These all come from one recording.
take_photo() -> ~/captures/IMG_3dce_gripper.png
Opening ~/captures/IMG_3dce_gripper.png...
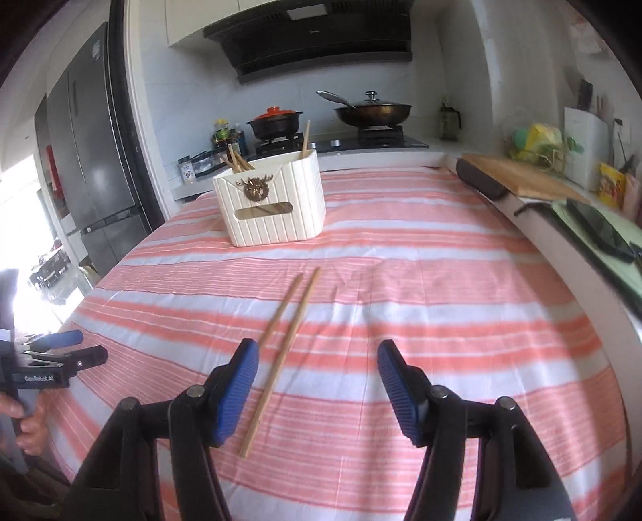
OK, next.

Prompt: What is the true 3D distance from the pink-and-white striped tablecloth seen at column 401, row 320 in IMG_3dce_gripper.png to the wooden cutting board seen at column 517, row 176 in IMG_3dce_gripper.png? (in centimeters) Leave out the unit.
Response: 40.1

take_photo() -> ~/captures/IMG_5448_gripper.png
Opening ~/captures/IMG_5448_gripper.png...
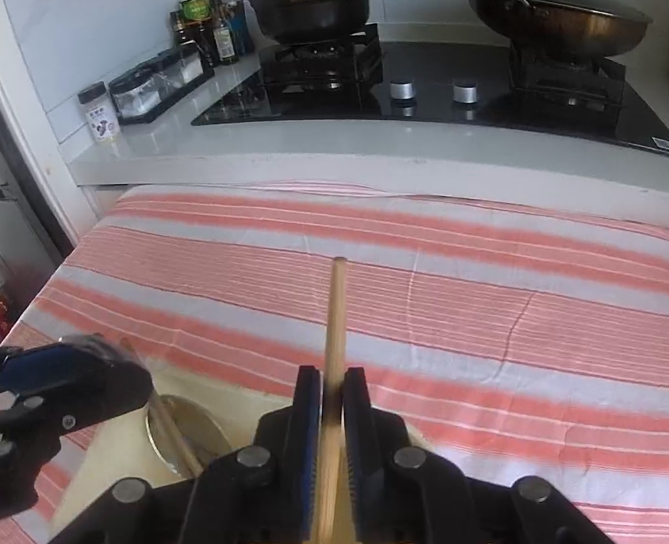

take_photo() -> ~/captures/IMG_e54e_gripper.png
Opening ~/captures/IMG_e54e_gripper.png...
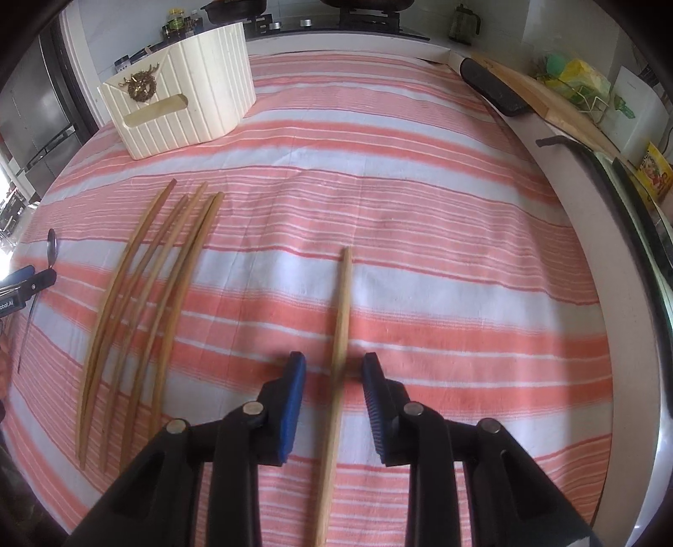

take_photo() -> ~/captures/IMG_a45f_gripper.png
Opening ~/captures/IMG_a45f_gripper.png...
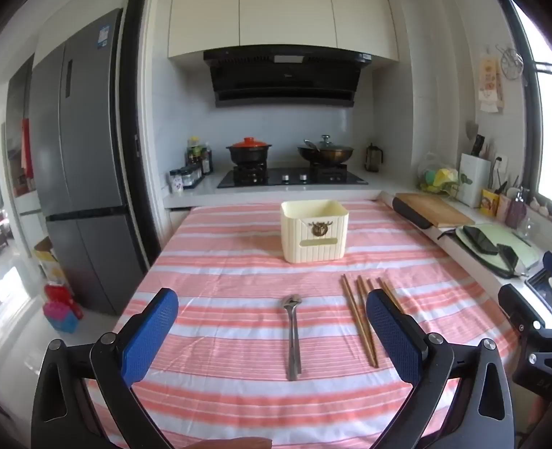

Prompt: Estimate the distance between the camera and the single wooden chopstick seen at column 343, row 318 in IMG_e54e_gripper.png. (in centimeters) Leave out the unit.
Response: 13.3

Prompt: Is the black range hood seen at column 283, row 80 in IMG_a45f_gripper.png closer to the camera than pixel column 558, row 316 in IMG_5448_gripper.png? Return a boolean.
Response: false

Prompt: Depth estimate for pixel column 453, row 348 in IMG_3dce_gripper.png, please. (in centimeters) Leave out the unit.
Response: 18.5

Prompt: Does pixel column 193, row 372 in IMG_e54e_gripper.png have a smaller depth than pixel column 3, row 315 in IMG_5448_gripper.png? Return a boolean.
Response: true

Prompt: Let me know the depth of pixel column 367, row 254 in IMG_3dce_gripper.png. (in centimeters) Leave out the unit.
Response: 32.1

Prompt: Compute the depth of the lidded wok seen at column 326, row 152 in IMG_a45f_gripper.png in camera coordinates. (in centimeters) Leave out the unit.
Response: 106.1

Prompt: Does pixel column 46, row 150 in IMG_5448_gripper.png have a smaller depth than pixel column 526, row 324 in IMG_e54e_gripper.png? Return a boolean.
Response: false

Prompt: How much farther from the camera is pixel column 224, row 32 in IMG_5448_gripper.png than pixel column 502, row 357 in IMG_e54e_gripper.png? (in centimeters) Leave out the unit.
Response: 69.4

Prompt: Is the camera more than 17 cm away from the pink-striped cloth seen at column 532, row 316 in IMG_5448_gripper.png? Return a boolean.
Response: true

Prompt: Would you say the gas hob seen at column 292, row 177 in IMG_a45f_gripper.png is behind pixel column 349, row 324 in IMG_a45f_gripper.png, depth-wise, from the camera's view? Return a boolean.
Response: true

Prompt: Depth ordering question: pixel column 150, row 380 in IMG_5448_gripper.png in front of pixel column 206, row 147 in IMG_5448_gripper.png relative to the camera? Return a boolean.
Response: true

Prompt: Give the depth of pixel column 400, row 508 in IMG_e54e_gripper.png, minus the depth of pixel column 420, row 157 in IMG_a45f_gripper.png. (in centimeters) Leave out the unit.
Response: -90.1

